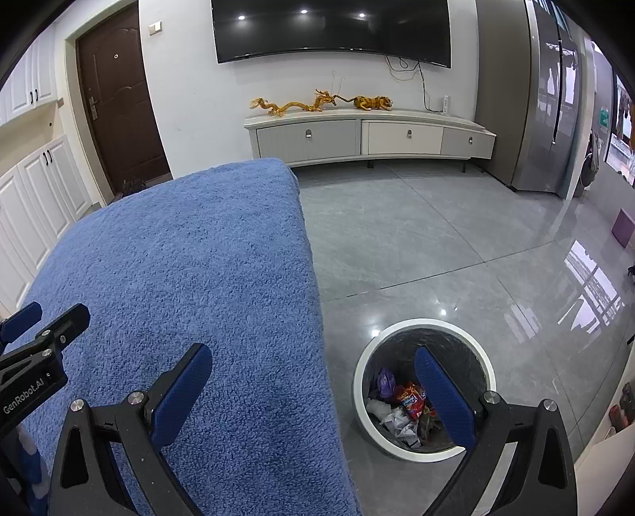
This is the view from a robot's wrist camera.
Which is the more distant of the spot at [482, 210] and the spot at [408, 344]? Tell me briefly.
Farther: the spot at [482, 210]
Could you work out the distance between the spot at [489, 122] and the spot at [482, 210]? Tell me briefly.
Roughly 38.9 in in a straight line.
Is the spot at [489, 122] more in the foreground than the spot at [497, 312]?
no
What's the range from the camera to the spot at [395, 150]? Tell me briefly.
About 52.5 in.
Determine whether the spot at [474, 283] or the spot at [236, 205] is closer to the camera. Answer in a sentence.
The spot at [236, 205] is in front.
